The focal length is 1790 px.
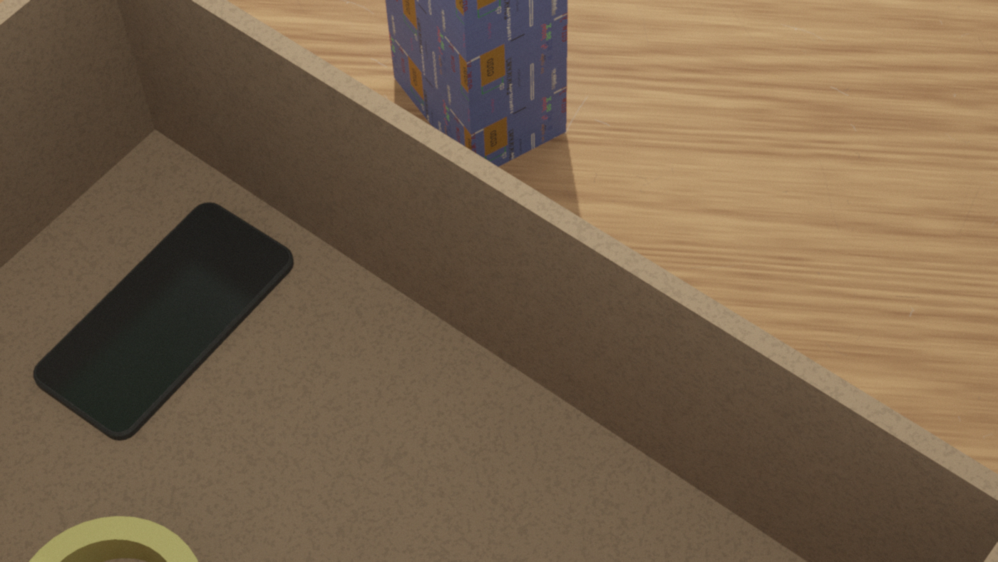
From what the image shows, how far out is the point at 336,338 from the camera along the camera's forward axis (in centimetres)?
104.7

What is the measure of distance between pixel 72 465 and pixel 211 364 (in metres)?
0.098

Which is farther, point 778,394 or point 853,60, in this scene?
point 853,60

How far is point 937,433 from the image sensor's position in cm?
100.6

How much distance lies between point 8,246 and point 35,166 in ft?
0.181

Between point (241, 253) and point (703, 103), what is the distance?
31.0 centimetres

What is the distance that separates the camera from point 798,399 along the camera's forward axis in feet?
2.779

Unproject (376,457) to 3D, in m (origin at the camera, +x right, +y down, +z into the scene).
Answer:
(-0.069, 0.099, 1.003)

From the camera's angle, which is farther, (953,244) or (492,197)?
(953,244)

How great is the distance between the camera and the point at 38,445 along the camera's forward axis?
101.3 centimetres

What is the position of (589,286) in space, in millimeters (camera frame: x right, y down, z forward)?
(46, 3, 904)

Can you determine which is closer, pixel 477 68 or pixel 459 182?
pixel 459 182

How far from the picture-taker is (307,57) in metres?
0.948

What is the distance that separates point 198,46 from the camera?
100.8 centimetres

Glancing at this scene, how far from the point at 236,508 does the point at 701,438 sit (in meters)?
0.260

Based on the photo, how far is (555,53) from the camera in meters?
1.062

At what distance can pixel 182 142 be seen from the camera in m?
1.122

